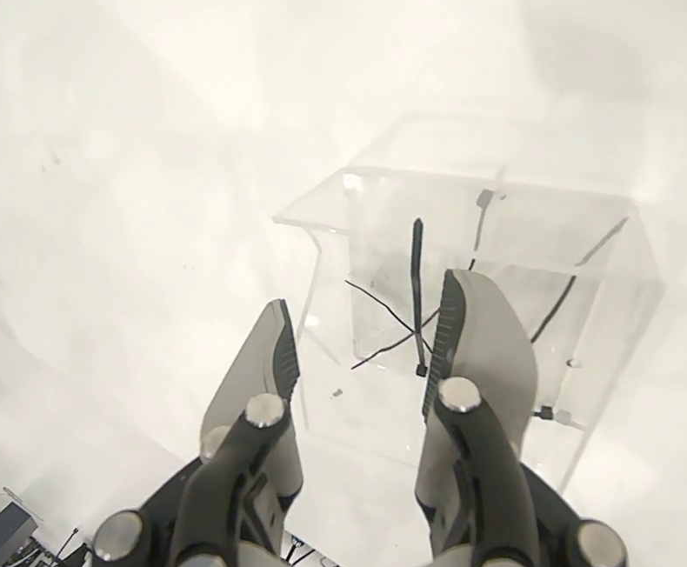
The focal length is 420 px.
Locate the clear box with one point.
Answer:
[502,249]

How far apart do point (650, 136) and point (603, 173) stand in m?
0.013

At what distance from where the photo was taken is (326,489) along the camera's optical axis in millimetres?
263

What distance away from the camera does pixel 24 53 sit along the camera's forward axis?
0.573 feet

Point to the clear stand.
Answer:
(588, 283)

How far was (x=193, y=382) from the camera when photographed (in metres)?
0.260

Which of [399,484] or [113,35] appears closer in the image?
[113,35]

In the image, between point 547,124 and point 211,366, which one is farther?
point 211,366

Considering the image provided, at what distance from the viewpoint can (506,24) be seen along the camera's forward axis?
0.335 ft

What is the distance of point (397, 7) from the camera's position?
0.362 ft

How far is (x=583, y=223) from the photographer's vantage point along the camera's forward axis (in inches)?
4.66

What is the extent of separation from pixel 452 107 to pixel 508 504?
100 mm

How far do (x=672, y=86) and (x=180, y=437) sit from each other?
34.1 cm

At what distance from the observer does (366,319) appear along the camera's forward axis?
17.2 cm

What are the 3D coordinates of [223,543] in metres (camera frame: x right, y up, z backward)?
(-0.018, -0.040, -0.061)

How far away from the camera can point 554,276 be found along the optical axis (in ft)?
0.426

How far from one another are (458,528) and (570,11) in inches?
4.45

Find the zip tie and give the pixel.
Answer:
(418, 283)

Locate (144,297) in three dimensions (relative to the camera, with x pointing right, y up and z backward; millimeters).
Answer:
(-109, -7, -233)

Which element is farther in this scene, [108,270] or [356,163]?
[108,270]
